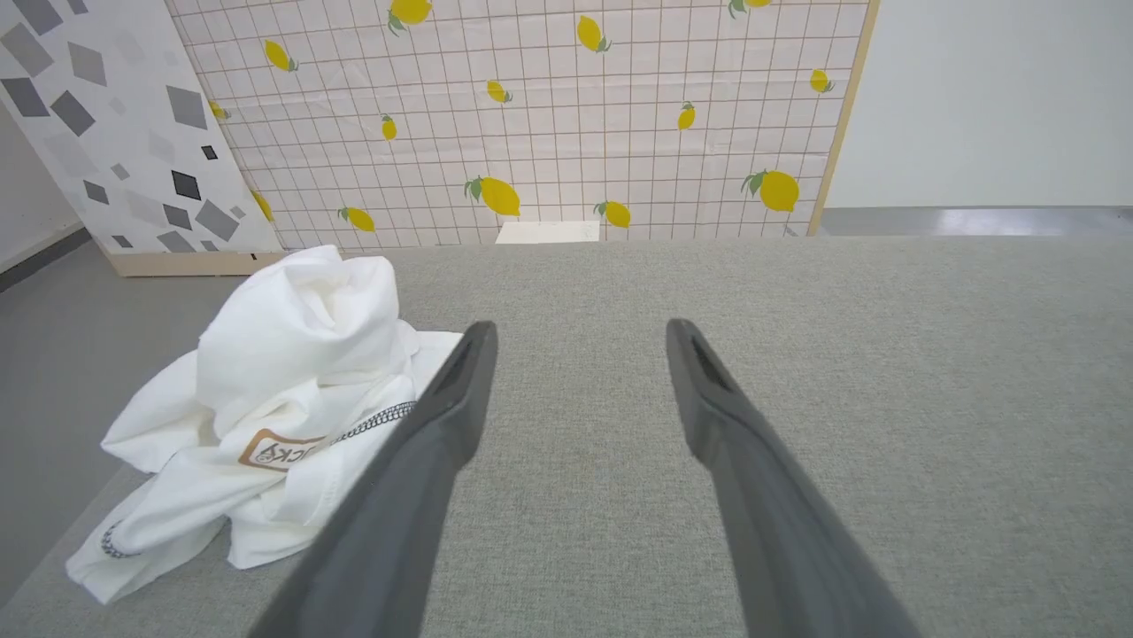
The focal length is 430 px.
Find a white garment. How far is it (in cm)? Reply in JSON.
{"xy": [308, 361], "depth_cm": 18.6}
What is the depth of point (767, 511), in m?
0.061
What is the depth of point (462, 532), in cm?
21.4
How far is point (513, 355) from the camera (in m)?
0.309
